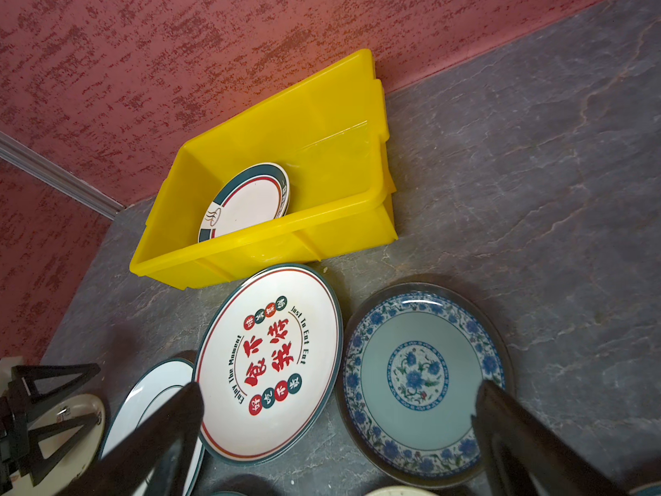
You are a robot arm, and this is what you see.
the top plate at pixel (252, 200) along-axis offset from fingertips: 38.6 cm
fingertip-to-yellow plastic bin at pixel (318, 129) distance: 42.8 cm
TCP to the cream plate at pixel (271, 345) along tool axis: 18.1 cm
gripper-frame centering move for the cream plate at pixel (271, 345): left: 7.1 cm, then down: 16.3 cm
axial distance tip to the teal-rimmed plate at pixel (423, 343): 13.0 cm
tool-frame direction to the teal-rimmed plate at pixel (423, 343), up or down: down
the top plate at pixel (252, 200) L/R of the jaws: left
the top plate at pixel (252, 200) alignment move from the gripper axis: left: 13.2 cm, then down: 6.6 cm
